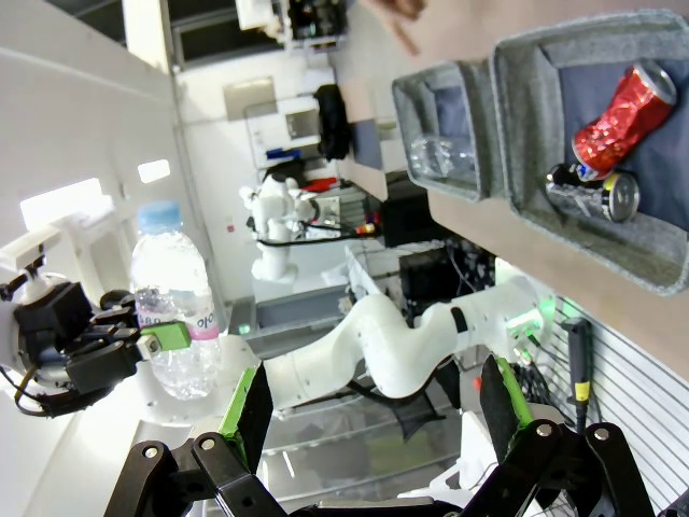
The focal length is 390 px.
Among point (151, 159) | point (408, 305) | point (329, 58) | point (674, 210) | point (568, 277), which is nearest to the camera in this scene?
point (674, 210)

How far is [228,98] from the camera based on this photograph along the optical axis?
5.378m

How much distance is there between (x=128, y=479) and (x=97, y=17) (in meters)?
6.392

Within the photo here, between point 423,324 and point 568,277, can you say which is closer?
point 568,277

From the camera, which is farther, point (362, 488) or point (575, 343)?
point (362, 488)

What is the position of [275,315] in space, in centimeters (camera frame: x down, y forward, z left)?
(69.3, 562.4, 97.4)

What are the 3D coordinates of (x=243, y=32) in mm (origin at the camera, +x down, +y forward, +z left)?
(-3602, 5244, 1526)

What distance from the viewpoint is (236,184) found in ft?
18.484

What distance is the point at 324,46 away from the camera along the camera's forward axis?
5.324 m

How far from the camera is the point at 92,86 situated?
8.615 feet

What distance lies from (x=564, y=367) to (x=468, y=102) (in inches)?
21.97

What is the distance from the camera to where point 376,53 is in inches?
135.75

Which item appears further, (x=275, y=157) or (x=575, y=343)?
(x=275, y=157)

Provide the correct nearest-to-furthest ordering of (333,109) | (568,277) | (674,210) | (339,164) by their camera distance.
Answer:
(674,210) < (568,277) < (333,109) < (339,164)

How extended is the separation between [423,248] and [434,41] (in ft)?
7.710

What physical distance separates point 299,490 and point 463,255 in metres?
2.512

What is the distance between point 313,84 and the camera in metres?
5.471

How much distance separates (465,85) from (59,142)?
2706 millimetres

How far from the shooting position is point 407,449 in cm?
353.1

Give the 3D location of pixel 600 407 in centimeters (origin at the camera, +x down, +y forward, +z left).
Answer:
(27.0, 61.4, -49.4)

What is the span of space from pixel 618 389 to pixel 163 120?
5395 millimetres

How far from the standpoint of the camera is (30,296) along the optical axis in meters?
0.275

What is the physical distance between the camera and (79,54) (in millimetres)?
2344
